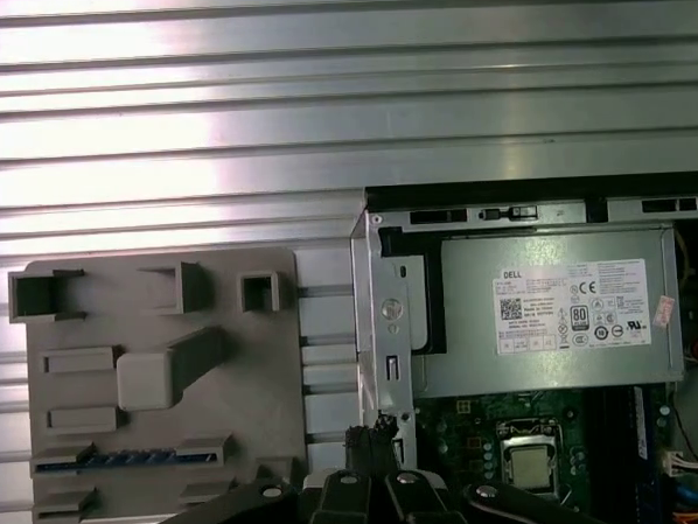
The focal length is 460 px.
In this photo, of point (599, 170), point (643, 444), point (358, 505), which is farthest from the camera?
point (599, 170)

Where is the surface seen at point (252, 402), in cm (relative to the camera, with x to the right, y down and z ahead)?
(-7.7, 11.2, 36.7)

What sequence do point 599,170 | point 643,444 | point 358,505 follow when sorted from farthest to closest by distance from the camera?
point 599,170 → point 643,444 → point 358,505

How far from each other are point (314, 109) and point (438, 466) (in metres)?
0.31

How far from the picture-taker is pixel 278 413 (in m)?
0.37

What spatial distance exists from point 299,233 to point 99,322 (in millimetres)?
176

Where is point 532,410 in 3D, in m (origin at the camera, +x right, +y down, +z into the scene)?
(0.145, 0.117, 0.366)

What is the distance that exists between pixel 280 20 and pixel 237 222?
17.4cm

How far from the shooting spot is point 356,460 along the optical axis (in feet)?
0.45

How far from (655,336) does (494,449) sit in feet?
0.58

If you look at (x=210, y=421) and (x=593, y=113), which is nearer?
(x=210, y=421)

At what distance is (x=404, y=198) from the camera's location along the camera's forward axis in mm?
214

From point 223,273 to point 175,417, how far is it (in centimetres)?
12.1

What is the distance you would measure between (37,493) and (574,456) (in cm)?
42.7

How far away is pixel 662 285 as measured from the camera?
0.23m

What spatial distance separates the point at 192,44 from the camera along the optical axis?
38.4cm

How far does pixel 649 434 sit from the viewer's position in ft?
1.13

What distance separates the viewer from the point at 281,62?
1.267ft

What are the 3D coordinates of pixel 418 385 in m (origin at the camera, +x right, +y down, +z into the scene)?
(0.033, 0.059, 0.222)

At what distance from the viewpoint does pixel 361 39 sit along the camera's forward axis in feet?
1.28

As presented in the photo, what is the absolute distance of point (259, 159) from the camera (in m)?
0.38

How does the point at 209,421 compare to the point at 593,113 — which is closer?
the point at 209,421

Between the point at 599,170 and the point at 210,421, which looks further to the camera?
the point at 599,170
